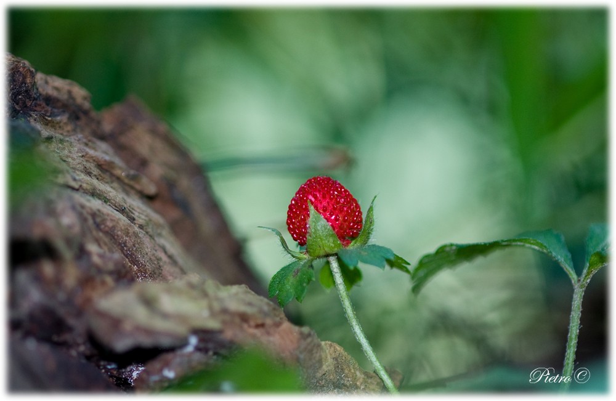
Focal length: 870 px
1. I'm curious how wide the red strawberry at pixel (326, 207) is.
0.4in.
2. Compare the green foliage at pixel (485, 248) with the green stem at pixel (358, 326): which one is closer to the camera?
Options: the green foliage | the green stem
the green stem
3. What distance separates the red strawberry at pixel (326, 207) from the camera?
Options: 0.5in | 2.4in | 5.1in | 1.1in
5.1in
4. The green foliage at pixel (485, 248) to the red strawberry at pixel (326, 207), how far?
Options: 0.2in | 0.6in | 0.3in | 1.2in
1.2in
